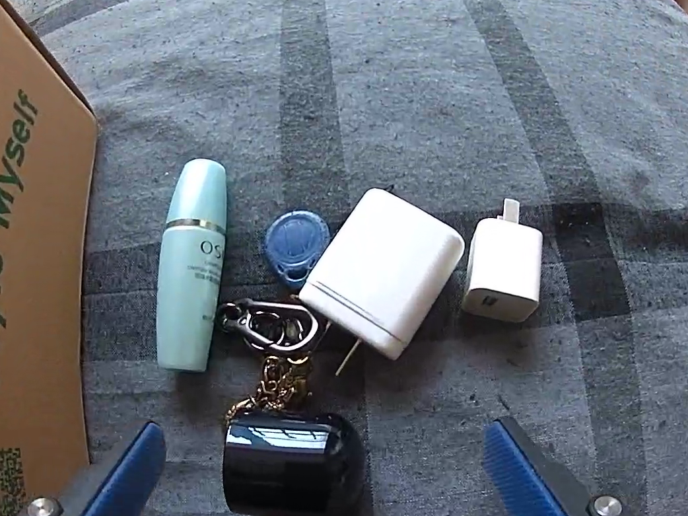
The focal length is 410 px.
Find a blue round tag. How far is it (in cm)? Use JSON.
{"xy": [297, 242], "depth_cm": 15.7}
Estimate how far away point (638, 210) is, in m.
0.147
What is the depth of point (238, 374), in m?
0.153
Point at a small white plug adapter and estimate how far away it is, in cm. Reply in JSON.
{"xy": [504, 271], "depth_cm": 13.1}
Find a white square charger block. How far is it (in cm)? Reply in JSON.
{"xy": [381, 271], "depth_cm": 13.5}
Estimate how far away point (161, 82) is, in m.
0.197
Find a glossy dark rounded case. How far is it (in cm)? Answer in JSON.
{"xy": [292, 466], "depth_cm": 11.2}
